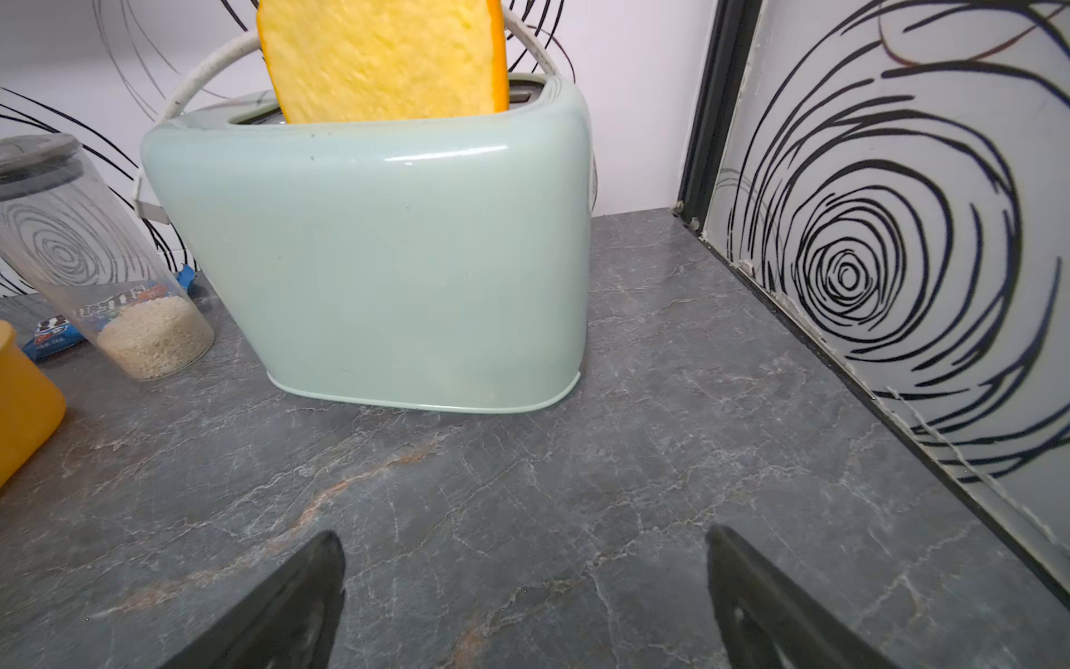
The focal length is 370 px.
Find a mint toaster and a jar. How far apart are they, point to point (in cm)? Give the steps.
Mint toaster: pixel (392, 245), depth ~ 17.0 cm
Jar: pixel (142, 310), depth ~ 27.3 cm
Gap in the image plane ~ 22.0 cm
Depth gap = 27.3 - 17.0 = 10.3 cm
Distance = sqrt(gap in the image plane**2 + depth gap**2) = sqrt(22.0**2 + 10.3**2) = 24.3 cm
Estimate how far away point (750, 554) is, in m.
0.080
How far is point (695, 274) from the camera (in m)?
0.353
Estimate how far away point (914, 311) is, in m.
0.261
